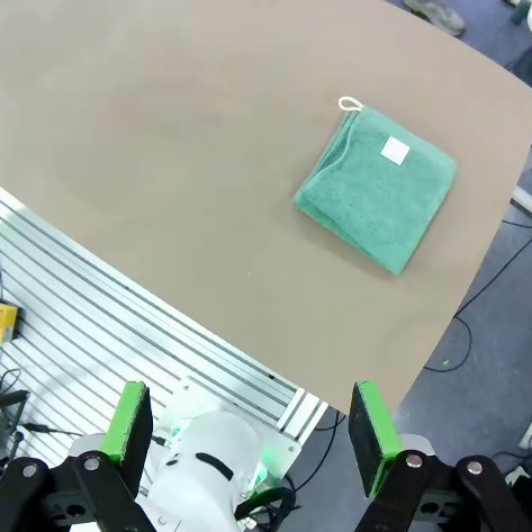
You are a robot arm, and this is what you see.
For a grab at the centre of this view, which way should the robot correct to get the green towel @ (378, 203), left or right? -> right
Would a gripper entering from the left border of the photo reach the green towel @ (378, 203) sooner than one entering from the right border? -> no
